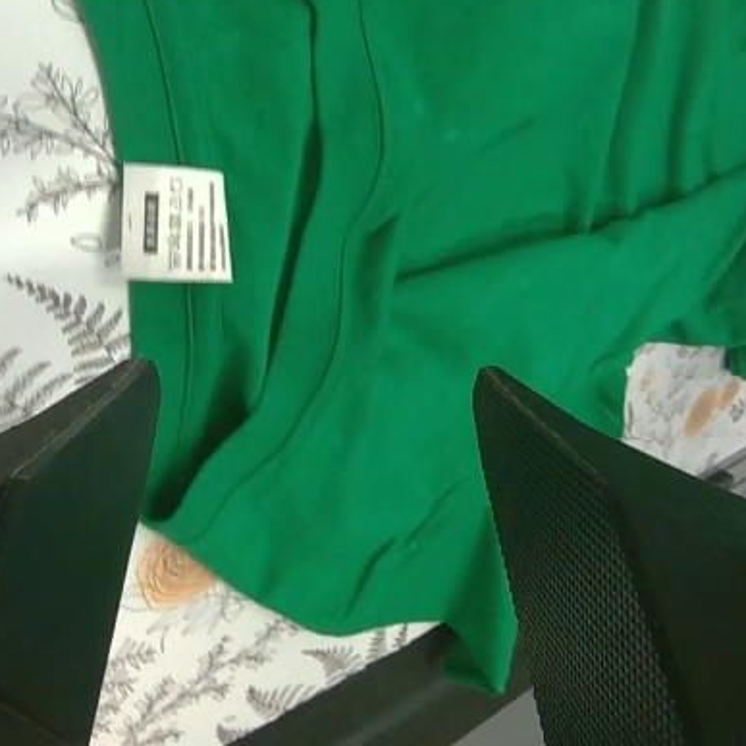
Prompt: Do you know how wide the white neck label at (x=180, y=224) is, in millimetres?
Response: The white neck label at (x=180, y=224): about 28 mm.

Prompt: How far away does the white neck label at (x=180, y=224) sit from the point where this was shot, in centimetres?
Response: That's 20.4 cm.

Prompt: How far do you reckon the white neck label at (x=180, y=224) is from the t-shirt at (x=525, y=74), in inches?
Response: Just about 4.9 in.

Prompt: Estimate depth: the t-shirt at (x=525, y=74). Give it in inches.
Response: Roughly 9.7 in.

